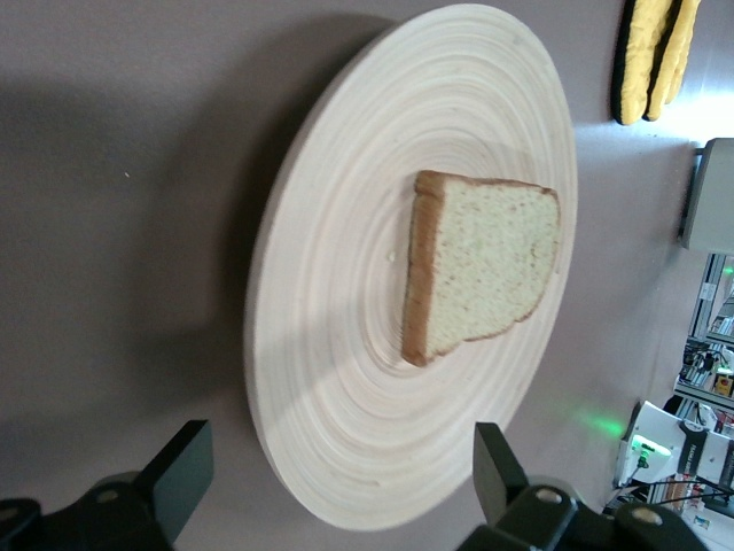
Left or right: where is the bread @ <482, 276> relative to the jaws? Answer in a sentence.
That's right.
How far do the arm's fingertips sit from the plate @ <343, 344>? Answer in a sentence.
I estimate 8.1 centimetres.
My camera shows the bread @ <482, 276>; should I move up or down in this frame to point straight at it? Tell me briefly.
Up, in the image.
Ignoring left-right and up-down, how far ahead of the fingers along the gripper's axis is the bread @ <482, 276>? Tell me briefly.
Roughly 13.7 centimetres ahead of the tips.
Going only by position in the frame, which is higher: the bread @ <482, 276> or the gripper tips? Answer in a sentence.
In the frame, the bread @ <482, 276> appears higher than the gripper tips.
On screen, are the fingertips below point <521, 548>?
No.
